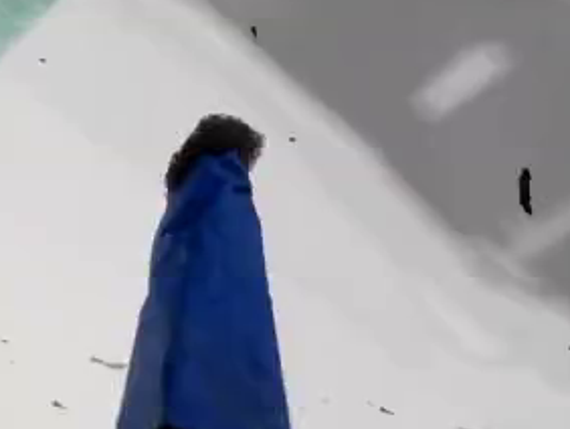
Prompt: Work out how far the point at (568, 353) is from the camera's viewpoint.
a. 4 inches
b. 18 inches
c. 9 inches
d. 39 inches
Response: c.

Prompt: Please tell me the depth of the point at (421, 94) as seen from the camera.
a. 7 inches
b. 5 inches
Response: a.

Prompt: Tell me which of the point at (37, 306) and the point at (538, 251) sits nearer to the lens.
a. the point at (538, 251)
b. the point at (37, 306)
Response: a.

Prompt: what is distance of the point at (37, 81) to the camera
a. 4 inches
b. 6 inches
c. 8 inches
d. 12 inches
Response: c.

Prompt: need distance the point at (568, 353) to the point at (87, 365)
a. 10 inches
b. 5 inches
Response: b.

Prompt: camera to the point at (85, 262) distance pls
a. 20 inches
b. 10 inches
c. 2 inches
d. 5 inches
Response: b.

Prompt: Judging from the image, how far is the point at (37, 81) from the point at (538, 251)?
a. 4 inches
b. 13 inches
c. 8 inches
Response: a.

